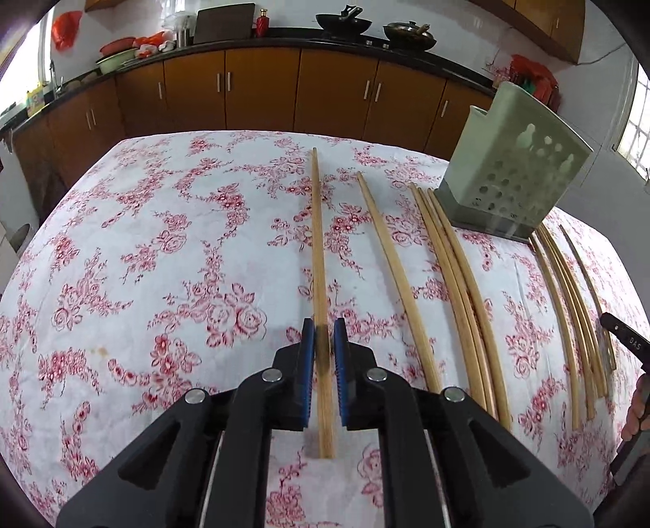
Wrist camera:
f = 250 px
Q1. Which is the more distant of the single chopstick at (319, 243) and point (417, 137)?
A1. point (417, 137)

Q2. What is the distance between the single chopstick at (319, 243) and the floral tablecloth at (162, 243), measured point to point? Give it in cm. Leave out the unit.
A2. 11.2

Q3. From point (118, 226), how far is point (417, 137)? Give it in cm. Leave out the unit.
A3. 141.2

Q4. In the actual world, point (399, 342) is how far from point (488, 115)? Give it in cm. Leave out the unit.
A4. 17.8

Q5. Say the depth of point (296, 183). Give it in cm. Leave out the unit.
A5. 20.9

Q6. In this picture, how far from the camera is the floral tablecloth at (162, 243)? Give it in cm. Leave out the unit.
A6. 14.9

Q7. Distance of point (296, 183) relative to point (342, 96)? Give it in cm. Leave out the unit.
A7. 113.2

